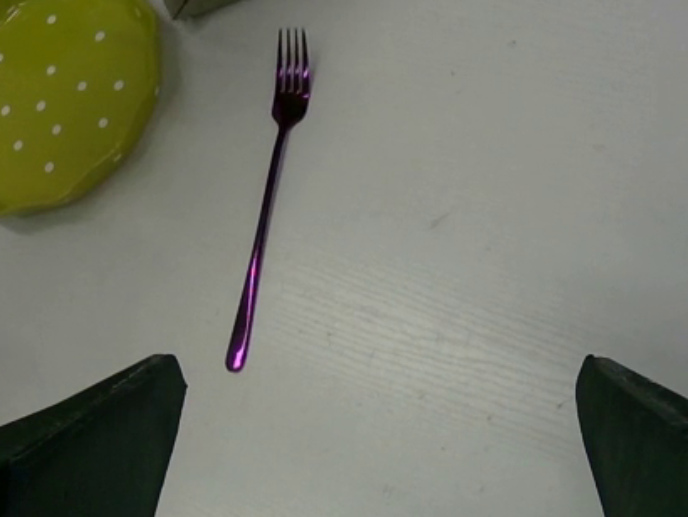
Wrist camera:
- Say which is more distant from the camera: the fork located at <269, 205> or the plate located at <36, 93>.
= plate
- How much distance separates the camera from the spot at <328, 445>? Give it in cm.
= 35
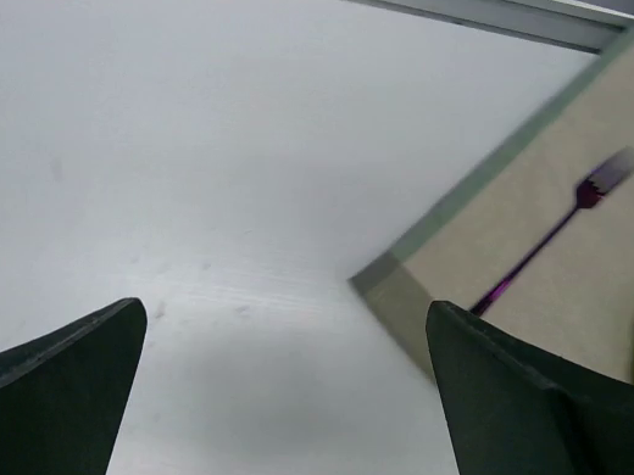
- Say which is more distant from the camera: the spot at <212, 419> or the purple fork located at <588, 195>.
= purple fork located at <588, 195>
- How much distance separates the camera from the bare white dinner table located at <162, 138>? Give it in cm.
= 36
